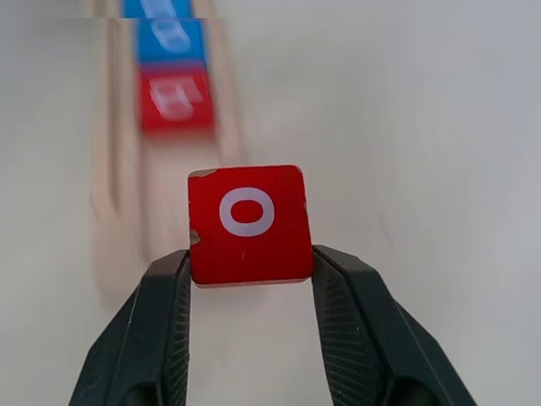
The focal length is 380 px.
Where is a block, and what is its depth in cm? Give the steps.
Position in the image: (247, 211)
Edge pixels: (190, 228), (307, 222)
Span in the image = sqrt((307 - 190)^2 + (228 - 222)^2) = 117 px
Real span ≈ 3.1 cm
Distance = focal length * real span / span in the image = 380 * 3.1 / 117 = 10.1 cm
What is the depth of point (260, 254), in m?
0.096
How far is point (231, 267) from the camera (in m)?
0.096
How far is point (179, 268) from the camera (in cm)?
8.3
